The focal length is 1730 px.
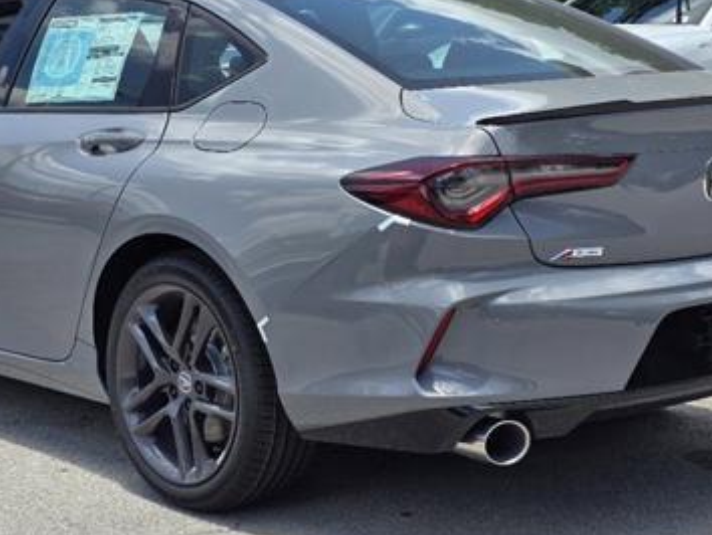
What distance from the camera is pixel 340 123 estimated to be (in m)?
4.65

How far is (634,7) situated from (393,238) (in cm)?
1055

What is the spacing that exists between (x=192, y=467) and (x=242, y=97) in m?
1.07

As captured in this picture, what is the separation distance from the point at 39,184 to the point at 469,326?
1.63 meters

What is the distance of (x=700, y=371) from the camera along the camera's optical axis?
4.64m

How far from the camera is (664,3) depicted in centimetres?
1435

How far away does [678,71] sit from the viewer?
527cm

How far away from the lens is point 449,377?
14.3 feet

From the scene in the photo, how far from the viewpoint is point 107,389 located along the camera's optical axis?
5.20m

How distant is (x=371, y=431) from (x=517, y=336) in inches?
18.3

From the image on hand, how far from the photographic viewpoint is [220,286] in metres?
4.76

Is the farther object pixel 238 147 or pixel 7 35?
pixel 7 35

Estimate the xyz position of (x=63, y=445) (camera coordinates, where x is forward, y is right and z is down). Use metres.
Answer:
(5.70, -0.97, 0.59)

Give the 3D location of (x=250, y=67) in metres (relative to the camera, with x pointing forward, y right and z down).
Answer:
(4.96, -0.30, -0.58)

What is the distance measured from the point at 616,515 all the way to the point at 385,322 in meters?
1.00

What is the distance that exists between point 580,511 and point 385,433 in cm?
78

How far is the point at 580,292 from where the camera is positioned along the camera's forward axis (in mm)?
4424

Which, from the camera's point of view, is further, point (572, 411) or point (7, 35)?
point (7, 35)

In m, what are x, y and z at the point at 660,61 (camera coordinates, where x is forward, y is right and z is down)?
(5.39, 0.94, -0.64)

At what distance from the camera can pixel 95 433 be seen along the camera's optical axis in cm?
585
